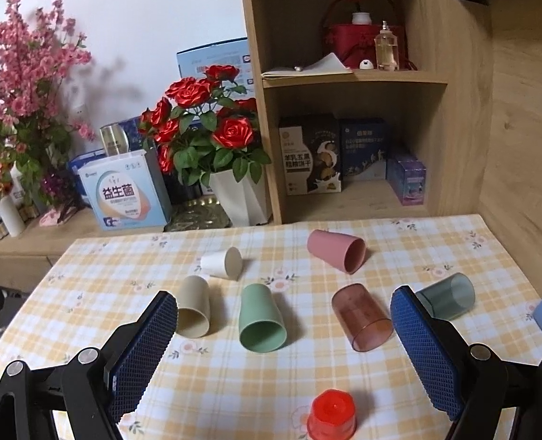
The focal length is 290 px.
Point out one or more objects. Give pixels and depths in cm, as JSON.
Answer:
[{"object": "yellow checked table", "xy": [238, 386], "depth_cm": 37.6}, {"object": "red cup", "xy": [331, 417], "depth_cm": 26.4}]

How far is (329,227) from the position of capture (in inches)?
27.63

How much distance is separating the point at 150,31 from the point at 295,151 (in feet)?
2.231

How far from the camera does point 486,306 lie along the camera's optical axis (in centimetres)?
40.8

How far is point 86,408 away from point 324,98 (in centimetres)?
96.8

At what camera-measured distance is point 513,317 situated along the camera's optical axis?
368 mm

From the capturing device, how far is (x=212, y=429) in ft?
1.042

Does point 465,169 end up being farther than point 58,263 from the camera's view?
No

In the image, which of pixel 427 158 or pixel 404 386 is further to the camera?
pixel 427 158

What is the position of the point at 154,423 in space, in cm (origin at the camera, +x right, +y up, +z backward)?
(-17.2, -29.3, -32.5)

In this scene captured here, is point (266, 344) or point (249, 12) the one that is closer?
point (266, 344)

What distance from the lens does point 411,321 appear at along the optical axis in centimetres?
9.3

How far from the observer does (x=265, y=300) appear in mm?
447

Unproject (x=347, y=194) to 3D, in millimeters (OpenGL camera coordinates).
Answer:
(234, 80, -885)

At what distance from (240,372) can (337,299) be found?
0.614 ft

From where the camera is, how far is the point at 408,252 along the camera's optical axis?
0.575 meters

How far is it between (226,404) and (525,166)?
0.693 meters

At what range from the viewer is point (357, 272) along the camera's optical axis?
55.2 cm
